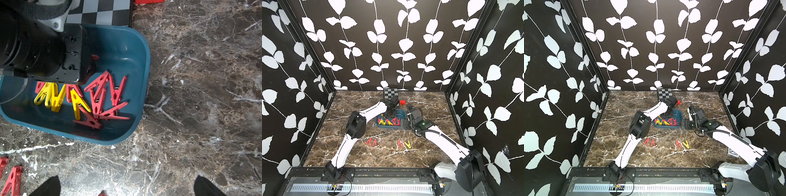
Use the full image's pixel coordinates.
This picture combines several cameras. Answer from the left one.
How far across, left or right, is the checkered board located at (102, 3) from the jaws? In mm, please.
49 left
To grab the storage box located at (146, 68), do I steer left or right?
right
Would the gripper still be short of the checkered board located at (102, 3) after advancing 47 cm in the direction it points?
no
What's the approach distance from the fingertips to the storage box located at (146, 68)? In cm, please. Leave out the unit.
12.6
